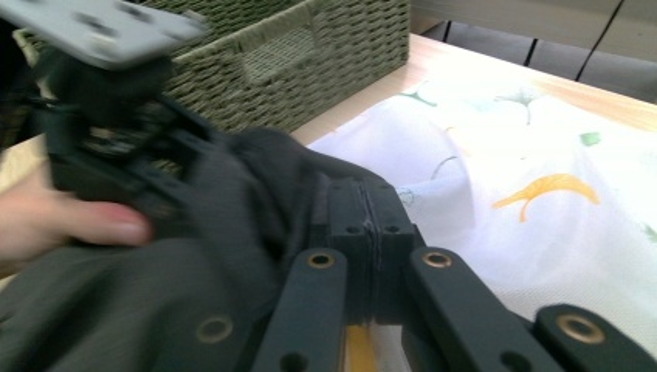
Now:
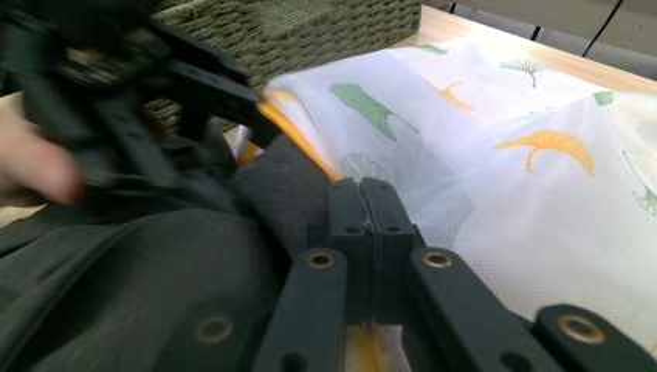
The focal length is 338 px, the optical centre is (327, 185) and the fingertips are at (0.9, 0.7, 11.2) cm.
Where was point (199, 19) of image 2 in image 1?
[178, 76]
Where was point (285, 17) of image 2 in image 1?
[269, 63]
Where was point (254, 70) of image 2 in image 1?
[240, 117]
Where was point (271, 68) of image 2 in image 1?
[257, 114]
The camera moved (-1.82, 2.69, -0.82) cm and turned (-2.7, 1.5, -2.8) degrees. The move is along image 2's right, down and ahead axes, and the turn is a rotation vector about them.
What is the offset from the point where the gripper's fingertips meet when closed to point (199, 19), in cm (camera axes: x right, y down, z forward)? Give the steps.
In image 1: (178, 76)
Lens distortion: small
Without the rotation = (178, 76) rotated by (2.7, -1.5, 2.8) degrees = (171, 49)
Disparity in y = 49 - 19 = 30 px
Pixels from centre = 49 - 185 = -136 px
Depth = (focal length * move down - pixels from centre * move ahead) / disparity = (338 * 2.69 - (-136) * (-0.82)) / 30 = (909.22 - 111.52) / 30 = 797.7 / 30 = 26.6 cm
Right of the camera: about -10.2 cm
Down from the camera: about -13.2 cm
Offset = (right, down, depth) - fingertips = (-10.2, -13.2, 26.6) - (0.9, 0.7, 11.2) = (-11.1, -13.9, 15.4) cm
Would the fingertips close on that exact spot? no
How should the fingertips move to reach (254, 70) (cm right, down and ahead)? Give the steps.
In image 1: (240, 117)
Lens distortion: small
Without the rotation = (240, 117) rotated by (2.7, -1.5, 2.8) degrees = (233, 95)
Disparity in y = 95 - 70 = 25 px
Pixels from centre = 95 - 185 = -90 px
Depth = (focal length * move down - pixels from centre * move ahead) / disparity = (338 * 2.69 - (-90) * (-0.82)) / 25 = (909.22 - 73.8) / 25 = 835.42 / 25 = 33.4 cm
Right of the camera = (x - centre x) * depth / focal length = (254 - 327) * 33.4 / 338 = -7.2 cm
Down from the camera = (y - centre y) * depth / focal length = (70 - 185) * 33.4 / 338 = -11.4 cm
Offset = (right, down, depth) - fingertips = (-7.2, -11.4, 33.4) - (0.9, 0.7, 11.2) = (-8.1, -12.1, 22.2) cm
Would the fingertips close on that exact spot? no
